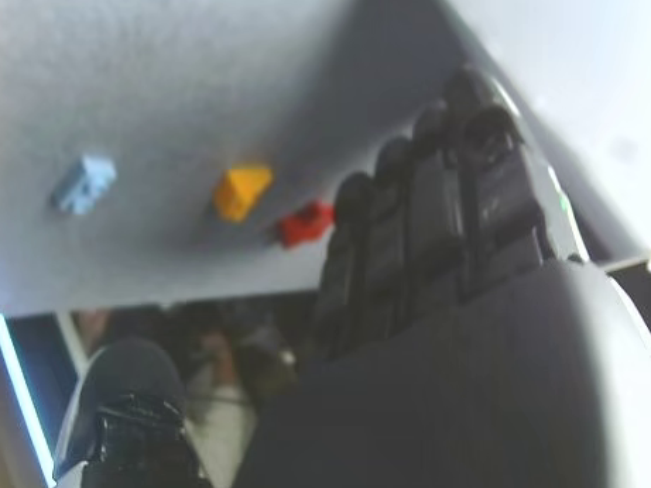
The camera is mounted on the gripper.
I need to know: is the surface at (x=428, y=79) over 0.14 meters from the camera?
yes

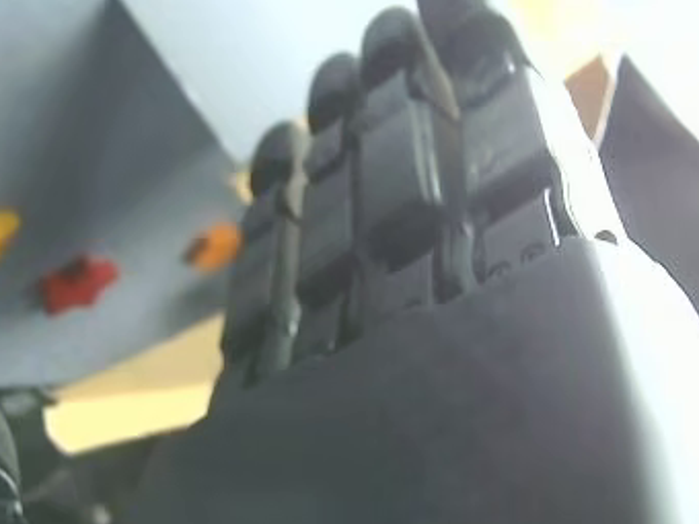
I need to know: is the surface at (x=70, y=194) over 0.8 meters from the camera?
no

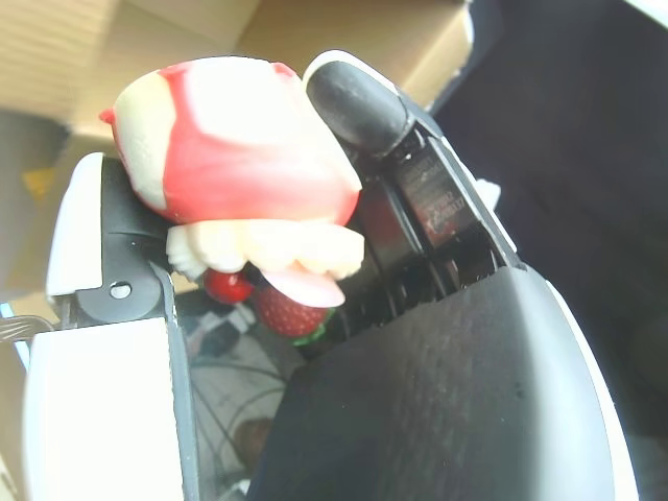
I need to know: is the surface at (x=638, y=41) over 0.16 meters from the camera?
yes

